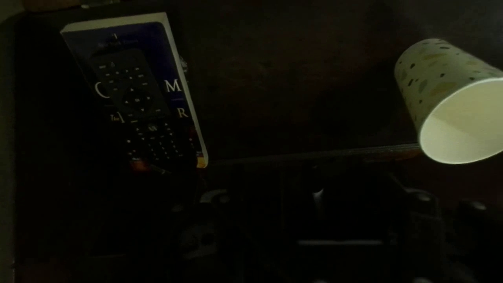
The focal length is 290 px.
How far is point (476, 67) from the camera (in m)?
0.229
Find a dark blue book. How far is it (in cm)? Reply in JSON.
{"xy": [158, 46], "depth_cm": 28.4}
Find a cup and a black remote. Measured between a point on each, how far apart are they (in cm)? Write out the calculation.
Cup: pixel (426, 76), depth ≈ 25.5 cm
Black remote: pixel (131, 84), depth ≈ 28.3 cm
Difference across the image ≈ 27.2 cm
Depth difference = 28.3 − 25.5 = 2.8 cm
Distance = √(difference across the image² + depth difference²) = √(27.2² + 2.8²) = 27.3 cm
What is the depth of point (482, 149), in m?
0.259
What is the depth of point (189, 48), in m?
0.315
